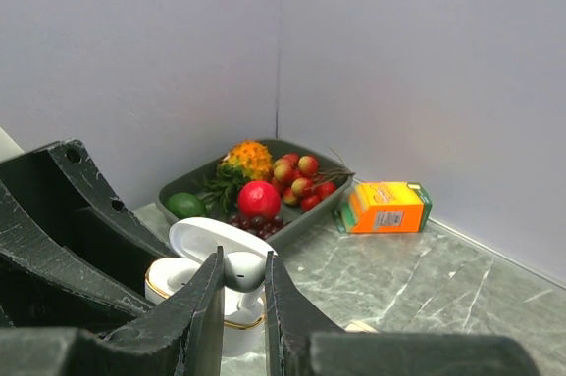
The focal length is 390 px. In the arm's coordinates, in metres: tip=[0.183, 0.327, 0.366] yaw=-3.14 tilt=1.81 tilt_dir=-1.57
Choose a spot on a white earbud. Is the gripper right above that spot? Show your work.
White earbud: pixel (244, 267)
Spot straight below the gripper: (245, 264)
Error right in the picture ≈ 0.000 m
Error up in the picture ≈ -0.003 m
Picture right, in the arm's axes = (cos(yaw), sin(yaw)) = (cos(-3.14), sin(-3.14)) = (-1.000, -0.002)
Picture up, in the arm's axes = (-sin(yaw), cos(yaw)) = (0.002, -1.000)
Move = error right * picture right + error up * picture up = 0.000 * (-1.000, -0.002) + (-0.003) * (0.002, -1.000) = (0.000, 0.003) m
Target = tip + move = (0.183, 0.327) + (0.000, 0.003) = (0.183, 0.330) m
Length of the move = sqrt(0.000^2 + 0.003^2) = 0.003 m
Lined up (within 0.02 m)? 0.003 < 0.02, so yes
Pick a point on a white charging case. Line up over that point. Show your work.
White charging case: pixel (196, 238)
Spot straight below the gripper: (245, 264)
Error right in the picture ≈ -0.022 m
Error up in the picture ≈ 0.019 m
Picture right, in the arm's axes = (cos(yaw), sin(yaw)) = (cos(-3.14), sin(-3.14)) = (-1.000, -0.002)
Picture up, in the arm's axes = (-sin(yaw), cos(yaw)) = (0.002, -1.000)
Move = error right * picture right + error up * picture up = -0.022 * (-1.000, -0.002) + 0.019 * (0.002, -1.000) = (0.022, -0.019) m
Target = tip + move = (0.183, 0.327) + (0.022, -0.019) = (0.205, 0.308) m
Length of the move = sqrt(0.022^2 + (-0.019)^2) = 0.029 m
Lined up before moving (within 0.02 m)? 0.029 >= 0.02, so no
